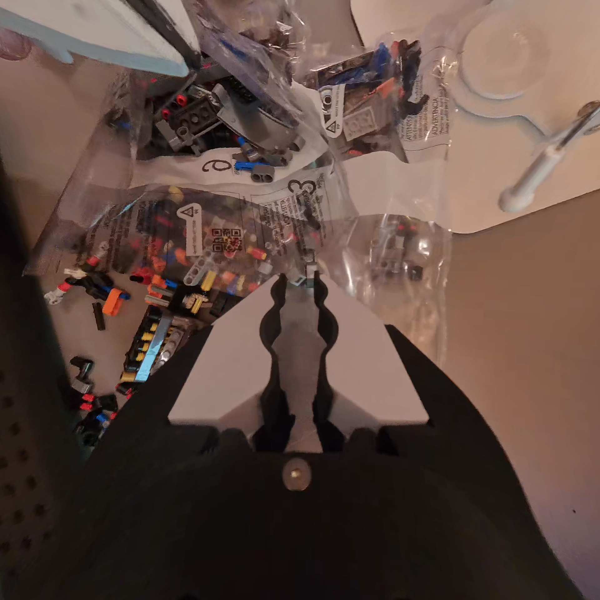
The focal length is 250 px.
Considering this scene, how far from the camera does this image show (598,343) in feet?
0.599

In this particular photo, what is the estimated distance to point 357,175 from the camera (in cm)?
16.3

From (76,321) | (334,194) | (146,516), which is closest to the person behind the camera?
(146,516)

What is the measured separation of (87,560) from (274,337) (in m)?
0.076

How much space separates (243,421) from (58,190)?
0.937 ft

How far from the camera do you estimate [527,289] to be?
188 mm

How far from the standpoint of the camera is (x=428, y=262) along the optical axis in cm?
18.1

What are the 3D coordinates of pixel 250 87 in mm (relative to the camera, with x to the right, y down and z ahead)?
(-29, -125, 148)

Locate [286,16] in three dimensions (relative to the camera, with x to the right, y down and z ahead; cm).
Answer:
(-0.9, -19.6, 17.5)

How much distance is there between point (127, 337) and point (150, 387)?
180 mm

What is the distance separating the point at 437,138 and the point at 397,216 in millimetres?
58

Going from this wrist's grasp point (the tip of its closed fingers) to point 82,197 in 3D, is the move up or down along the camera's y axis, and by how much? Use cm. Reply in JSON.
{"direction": "up", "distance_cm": 5.2}

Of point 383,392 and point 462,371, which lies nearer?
point 383,392

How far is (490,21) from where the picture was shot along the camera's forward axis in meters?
0.184

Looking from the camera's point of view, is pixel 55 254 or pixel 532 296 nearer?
pixel 532 296

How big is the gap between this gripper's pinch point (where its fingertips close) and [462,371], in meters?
0.146

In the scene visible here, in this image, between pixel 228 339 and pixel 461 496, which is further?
pixel 228 339

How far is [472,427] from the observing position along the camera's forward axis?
0.062 meters

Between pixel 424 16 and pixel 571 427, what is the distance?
1.082 ft

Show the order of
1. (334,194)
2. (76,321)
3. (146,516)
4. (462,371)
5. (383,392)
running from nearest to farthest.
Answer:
(146,516), (383,392), (334,194), (462,371), (76,321)

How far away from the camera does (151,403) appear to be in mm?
66

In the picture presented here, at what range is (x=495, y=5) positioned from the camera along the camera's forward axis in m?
0.187

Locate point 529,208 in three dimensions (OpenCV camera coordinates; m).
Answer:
(0.170, -0.068, 0.186)

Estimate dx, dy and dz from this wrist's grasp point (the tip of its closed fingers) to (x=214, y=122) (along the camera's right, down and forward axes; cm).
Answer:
(-6.0, -11.0, 2.4)

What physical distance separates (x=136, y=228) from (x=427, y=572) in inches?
9.15

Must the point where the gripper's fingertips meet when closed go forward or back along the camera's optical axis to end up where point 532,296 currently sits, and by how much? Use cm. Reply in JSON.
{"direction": "forward", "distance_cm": 3.5}

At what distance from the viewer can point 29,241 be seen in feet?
0.740
